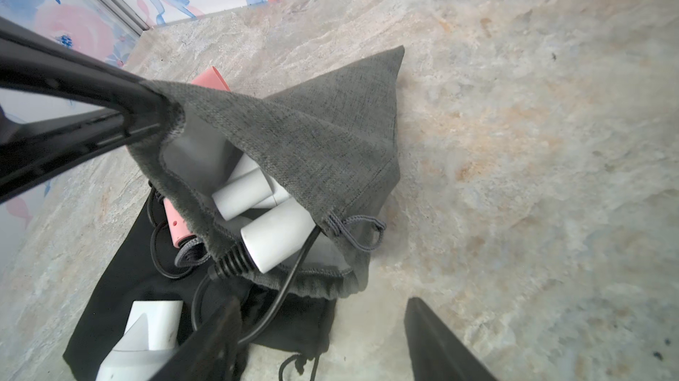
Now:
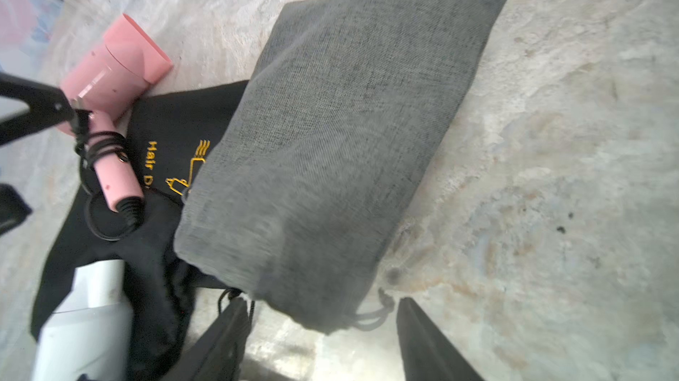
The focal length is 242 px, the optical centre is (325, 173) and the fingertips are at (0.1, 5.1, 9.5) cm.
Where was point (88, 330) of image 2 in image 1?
[146, 375]
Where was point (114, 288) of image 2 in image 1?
[173, 332]
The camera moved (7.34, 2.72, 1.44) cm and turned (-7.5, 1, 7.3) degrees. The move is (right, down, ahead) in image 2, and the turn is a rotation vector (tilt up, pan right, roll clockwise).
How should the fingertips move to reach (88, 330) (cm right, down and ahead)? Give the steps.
Match in image 1: (146, 375)
Lens distortion: small
Corrected for the turn = (146, 375) rotated by (7.5, -1, -7.3) degrees = (180, 347)
Shift in x = 180 - 88 = 92 px
Pixels from centre = 180 - 325 = -145 px
Depth = (focal length * move right - pixels from centre * move ahead) / shift = (242 * 7.34 - (-145) * 1.44) / 92 = (1776.28 - (-208.8)) / 92 = 1985.08 / 92 = 21.6 cm
Right of the camera ≈ -21.3 cm
Down from the camera ≈ 13.2 cm
From the fingertips = (right, down, depth) - fingertips = (-21.3, 13.2, 21.6) - (0.1, 5.1, 9.5) = (-21.4, 8.1, 12.1) cm
Between the fingers? no
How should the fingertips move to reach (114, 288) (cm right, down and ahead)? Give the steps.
Match in image 1: (173, 332)
Lens distortion: small
Corrected for the turn = (173, 332) rotated by (7.5, -1, -7.3) degrees = (197, 308)
Shift in x = 197 - 114 = 83 px
Pixels from centre = 197 - 325 = -128 px
Depth = (focal length * move right - pixels from centre * move ahead) / shift = (242 * 7.34 - (-128) * 1.44) / 83 = (1776.28 - (-184.32)) / 83 = 1960.6 / 83 = 23.6 cm
Right of the camera ≈ -20.6 cm
Down from the camera ≈ 10.6 cm
From the fingertips = (right, down, depth) - fingertips = (-20.6, 10.6, 23.6) - (0.1, 5.1, 9.5) = (-20.7, 5.5, 14.1) cm
Between the fingers? no
